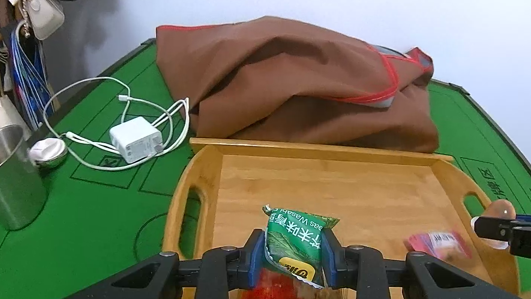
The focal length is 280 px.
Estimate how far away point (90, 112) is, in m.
0.39
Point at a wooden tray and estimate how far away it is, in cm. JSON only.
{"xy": [386, 196], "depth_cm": 32.6}
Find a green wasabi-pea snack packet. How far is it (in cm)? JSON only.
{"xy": [292, 235], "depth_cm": 14.4}
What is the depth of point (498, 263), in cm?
24.5
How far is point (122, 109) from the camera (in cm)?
40.3
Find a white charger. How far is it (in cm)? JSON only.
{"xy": [136, 138], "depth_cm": 30.6}
